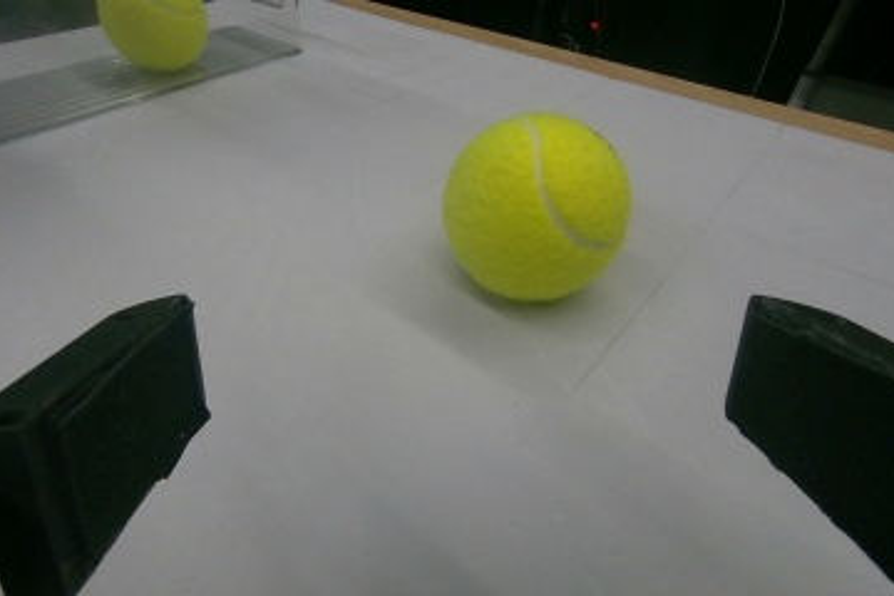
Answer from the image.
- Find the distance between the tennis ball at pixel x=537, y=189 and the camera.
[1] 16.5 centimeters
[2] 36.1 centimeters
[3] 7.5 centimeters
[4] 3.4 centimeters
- [1] 16.5 centimeters
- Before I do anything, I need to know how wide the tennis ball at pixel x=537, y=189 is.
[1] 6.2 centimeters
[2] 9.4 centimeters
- [1] 6.2 centimeters
